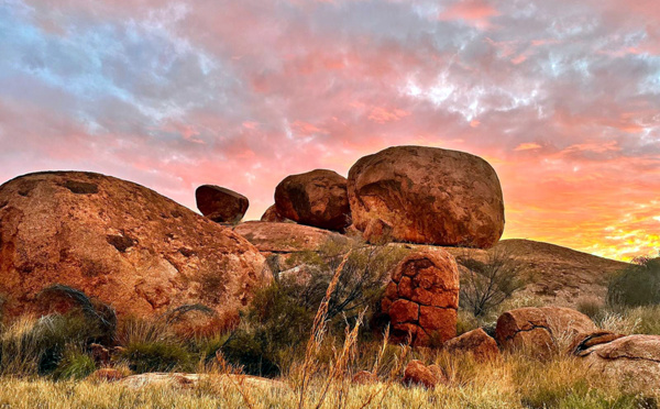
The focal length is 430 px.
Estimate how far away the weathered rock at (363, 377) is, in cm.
526.2
